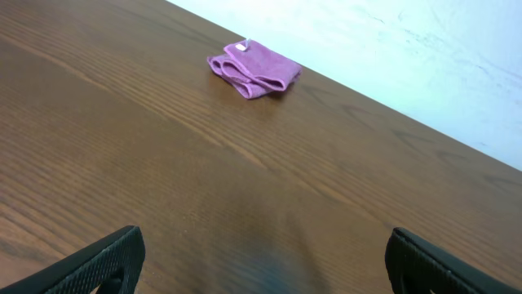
the purple cloth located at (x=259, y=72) horizontal offset from tool tip = 0.5 cm to the left.
forward reach from fingertips to the purple cloth = 36.7 cm.
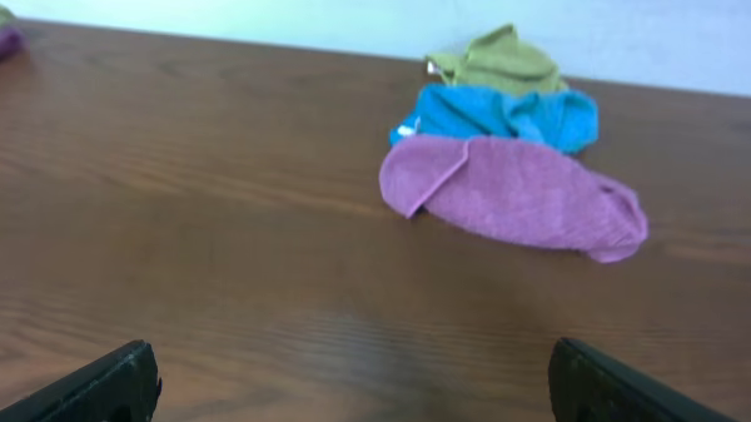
the blue cloth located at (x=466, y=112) horizontal offset from tool tip = 13.5 cm to the right.
forward reach from fingertips to the blue cloth = 40.9 cm.
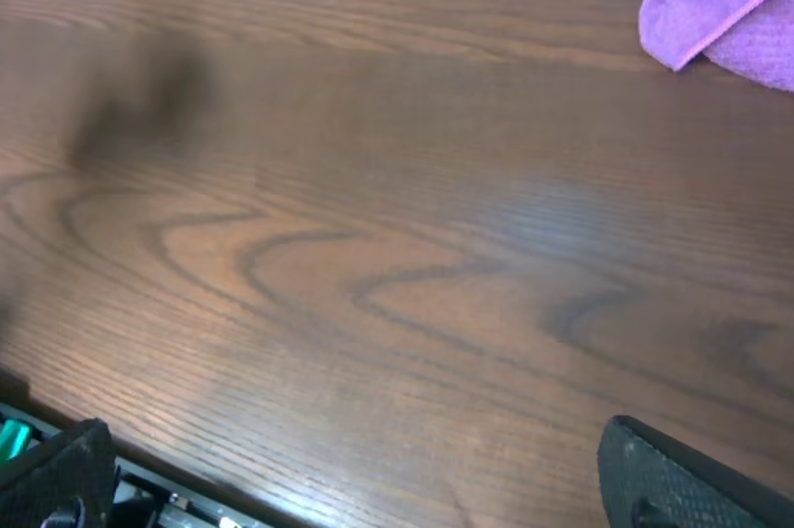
the purple cloth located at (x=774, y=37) horizontal offset from tool tip = 28.2 cm to the right.
forward reach from fingertips to the purple cloth = 29.7 cm.
